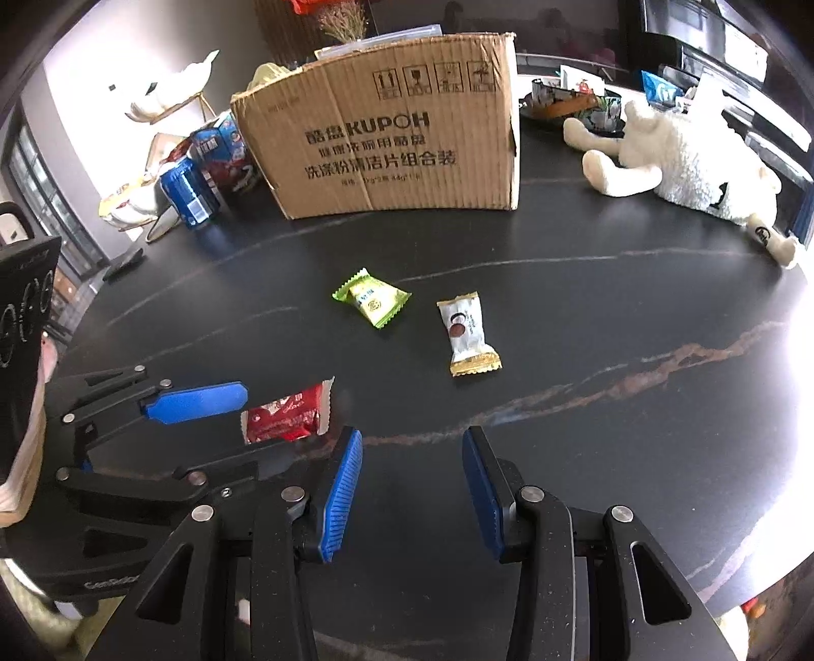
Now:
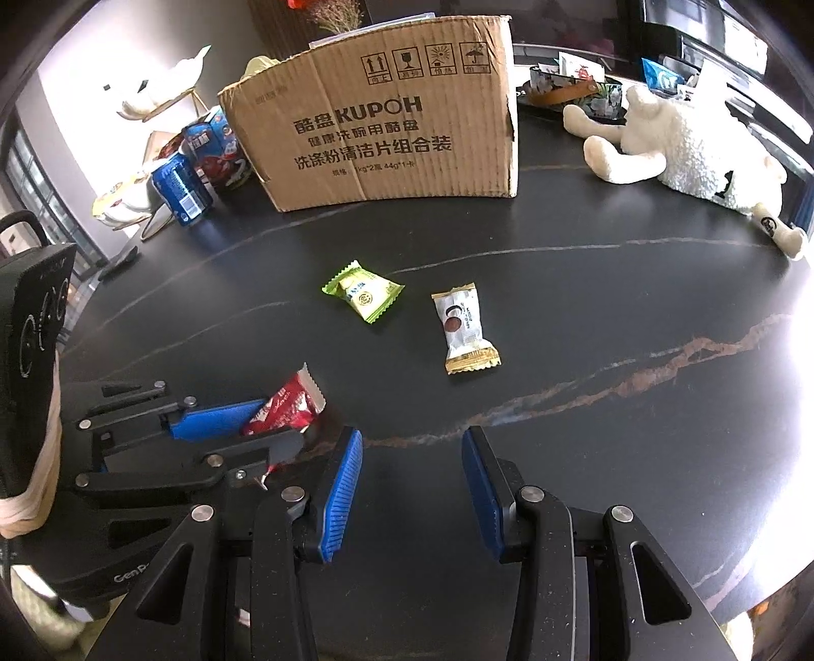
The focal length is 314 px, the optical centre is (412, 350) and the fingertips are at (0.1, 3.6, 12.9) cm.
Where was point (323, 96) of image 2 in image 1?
[335, 108]
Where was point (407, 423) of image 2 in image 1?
[412, 423]
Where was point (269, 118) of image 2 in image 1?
[281, 128]
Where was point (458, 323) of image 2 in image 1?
[462, 329]
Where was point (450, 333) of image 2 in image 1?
[454, 338]
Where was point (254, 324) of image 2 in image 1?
[262, 328]
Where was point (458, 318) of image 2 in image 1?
[462, 324]
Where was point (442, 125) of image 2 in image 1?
[448, 141]
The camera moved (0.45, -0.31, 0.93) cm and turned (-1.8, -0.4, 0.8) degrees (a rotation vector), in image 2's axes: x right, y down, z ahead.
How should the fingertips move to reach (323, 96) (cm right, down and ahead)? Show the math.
In image 1: (335, 108)
Lens distortion: too large to triangulate
Depth ≈ 16.3 cm
Right of the camera ≈ -6.3 cm
Down from the camera ≈ -18.2 cm
From the fingertips = (right, down, depth) - fingertips = (-6.3, -18.2, 16.3) - (0.1, 3.6, 12.9) = (-6.4, -21.8, 3.4) cm
Would closing now pinch that exact spot? no
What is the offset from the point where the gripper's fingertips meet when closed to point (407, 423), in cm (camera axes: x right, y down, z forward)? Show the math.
In image 1: (412, 423)
Lens distortion: small
Corrected for the turn = (412, 423) rotated by (1.8, 0.4, -0.8) degrees = (415, 413)
Shift in y = 413 - 423 = -10 px
Pixels from centre = 413 - 350 = 63 px
Depth = (focal length × move down - pixels from centre × move ahead) / shift = (314 × (-0.31) - 63 × 0.93) / (-10) = (-97.34 - 58.59) / (-10) = -155.93 / (-10) = 15.6 cm
Right of the camera = (x - centre x) × depth / focal length = (407 - 412) × 15.6 / 314 = -0.2 cm
Down from the camera = (y - centre y) × depth / focal length = (423 - 350) × 15.6 / 314 = 3.6 cm
From the fingertips = (right, down, depth) - fingertips = (-0.2, 3.6, 15.6) - (0.1, 3.6, 12.9) = (-0.3, 0.0, 2.7) cm
Would closing now pinch that exact spot? no
